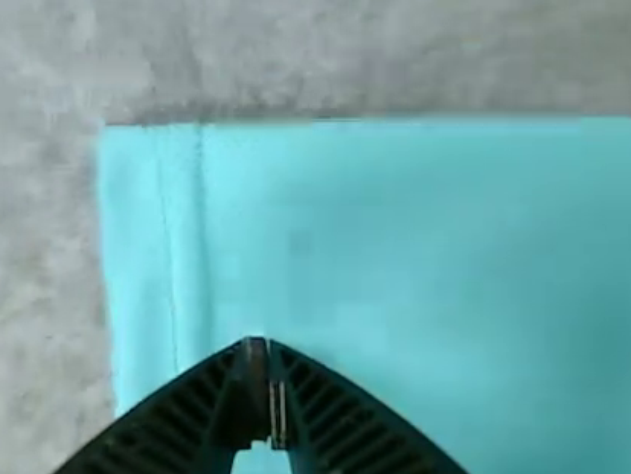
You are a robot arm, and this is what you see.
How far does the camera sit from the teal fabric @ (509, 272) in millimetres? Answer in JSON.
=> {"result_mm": 137}
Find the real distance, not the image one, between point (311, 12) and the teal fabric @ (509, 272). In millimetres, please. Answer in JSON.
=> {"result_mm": 64}
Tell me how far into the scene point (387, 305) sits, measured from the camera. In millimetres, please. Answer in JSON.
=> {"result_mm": 138}
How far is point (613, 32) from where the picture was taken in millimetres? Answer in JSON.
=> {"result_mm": 141}
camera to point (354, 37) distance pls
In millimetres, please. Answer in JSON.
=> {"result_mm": 139}
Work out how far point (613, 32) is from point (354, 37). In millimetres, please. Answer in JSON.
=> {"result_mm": 51}
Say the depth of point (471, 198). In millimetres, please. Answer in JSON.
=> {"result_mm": 135}
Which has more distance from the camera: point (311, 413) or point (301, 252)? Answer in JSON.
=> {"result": "point (301, 252)"}
